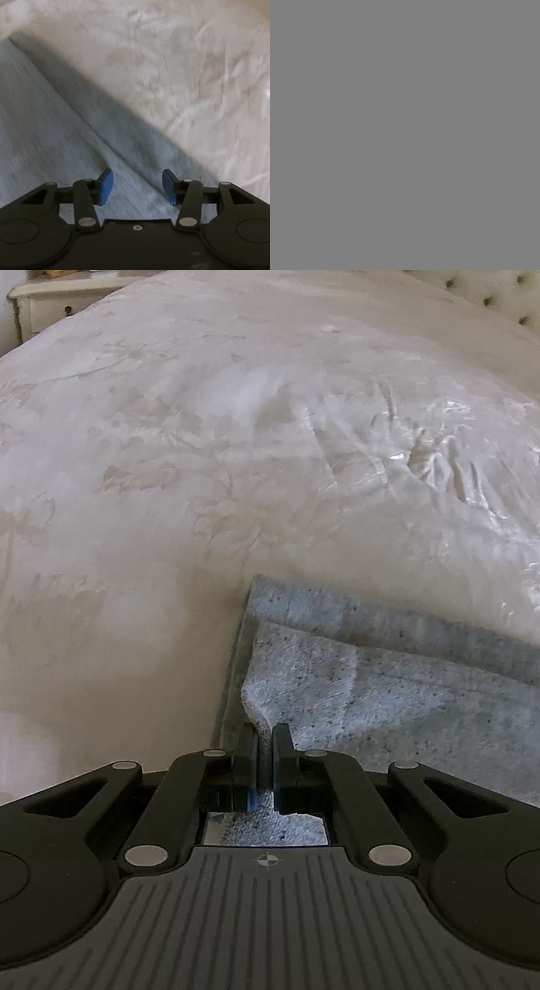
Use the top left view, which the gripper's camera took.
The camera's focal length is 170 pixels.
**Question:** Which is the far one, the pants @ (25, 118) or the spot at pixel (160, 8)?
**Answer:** Farther: the spot at pixel (160, 8)

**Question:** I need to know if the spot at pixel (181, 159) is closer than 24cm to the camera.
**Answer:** Yep

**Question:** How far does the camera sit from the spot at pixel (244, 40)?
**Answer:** I'd estimate 28.6cm.

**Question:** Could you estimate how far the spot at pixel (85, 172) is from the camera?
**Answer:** Approximately 15.7cm.

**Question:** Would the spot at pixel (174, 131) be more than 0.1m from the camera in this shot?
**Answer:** Yep

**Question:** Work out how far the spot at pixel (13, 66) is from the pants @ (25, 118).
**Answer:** Estimated: 11.3cm.

